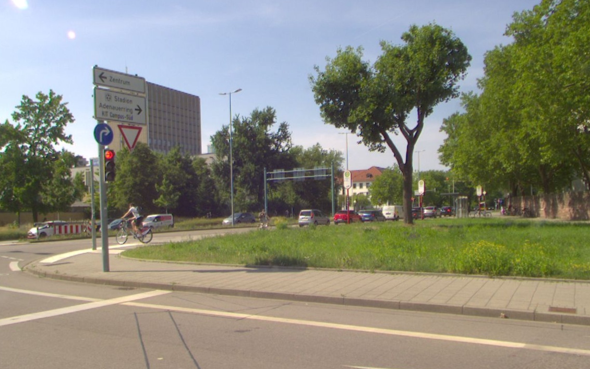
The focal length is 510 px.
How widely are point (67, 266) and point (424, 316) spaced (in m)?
11.0

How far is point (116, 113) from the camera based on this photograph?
44.4 feet

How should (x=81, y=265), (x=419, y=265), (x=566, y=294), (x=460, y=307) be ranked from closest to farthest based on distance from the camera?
(x=460, y=307) < (x=566, y=294) < (x=419, y=265) < (x=81, y=265)

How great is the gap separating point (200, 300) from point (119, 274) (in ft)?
13.6

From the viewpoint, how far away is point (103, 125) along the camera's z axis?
13386 mm

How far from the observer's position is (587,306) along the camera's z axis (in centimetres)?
808

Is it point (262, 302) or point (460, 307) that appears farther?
point (262, 302)

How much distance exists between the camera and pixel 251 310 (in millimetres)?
8446

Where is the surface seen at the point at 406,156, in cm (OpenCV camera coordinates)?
(606, -143, 2872)

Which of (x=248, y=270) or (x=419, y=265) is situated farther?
(x=248, y=270)

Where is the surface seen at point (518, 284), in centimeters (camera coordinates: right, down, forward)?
(426, 187, 1006)

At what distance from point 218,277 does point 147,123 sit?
519 centimetres

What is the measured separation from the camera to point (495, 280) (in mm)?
10558

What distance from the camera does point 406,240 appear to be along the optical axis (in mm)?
17641

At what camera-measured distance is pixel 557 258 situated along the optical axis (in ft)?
37.4

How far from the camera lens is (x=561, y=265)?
10.9 metres

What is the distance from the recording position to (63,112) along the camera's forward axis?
181 ft

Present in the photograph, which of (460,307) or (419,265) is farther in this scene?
(419,265)

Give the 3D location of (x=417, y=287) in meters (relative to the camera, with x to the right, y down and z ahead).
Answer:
(2.32, 1.91, 9.88)

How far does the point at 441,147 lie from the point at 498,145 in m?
23.3

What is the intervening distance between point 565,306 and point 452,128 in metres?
63.5

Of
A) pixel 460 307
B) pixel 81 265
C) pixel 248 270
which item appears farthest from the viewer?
pixel 81 265

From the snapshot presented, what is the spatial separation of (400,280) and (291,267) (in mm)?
3019
